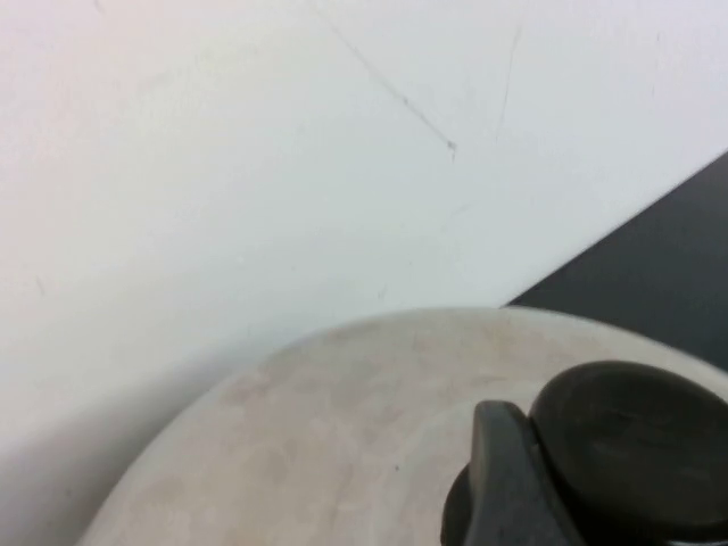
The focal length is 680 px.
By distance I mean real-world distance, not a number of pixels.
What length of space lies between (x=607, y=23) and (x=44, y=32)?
0.331 meters

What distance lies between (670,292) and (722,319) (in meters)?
0.044

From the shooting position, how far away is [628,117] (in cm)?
48.6

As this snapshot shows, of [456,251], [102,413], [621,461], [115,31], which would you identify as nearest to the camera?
[621,461]

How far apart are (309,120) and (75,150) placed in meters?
0.099

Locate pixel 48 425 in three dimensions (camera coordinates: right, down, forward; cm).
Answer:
(-12.2, 5.7, 27.3)

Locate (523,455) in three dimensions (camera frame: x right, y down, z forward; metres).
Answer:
(0.022, 0.023, 0.091)

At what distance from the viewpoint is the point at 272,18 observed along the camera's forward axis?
25.7 centimetres

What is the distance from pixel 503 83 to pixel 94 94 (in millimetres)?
224

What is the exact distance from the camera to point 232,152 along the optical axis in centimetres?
27.2

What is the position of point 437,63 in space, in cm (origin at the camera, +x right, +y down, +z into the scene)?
(3.7, -10.5, 32.9)

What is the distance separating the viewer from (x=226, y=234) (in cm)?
29.0

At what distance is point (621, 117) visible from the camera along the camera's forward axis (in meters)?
0.480

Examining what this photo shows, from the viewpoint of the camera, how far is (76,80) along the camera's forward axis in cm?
21.8

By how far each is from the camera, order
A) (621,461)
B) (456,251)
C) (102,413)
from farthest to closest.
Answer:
(456,251) > (102,413) > (621,461)

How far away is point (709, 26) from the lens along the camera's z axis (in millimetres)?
500

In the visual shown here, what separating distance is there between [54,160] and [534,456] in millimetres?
192

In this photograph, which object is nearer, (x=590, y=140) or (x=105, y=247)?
(x=105, y=247)

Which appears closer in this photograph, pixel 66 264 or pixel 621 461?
pixel 621 461

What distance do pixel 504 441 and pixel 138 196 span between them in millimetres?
195

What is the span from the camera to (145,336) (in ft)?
0.934

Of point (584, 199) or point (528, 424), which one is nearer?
point (528, 424)

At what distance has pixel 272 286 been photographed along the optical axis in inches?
12.71
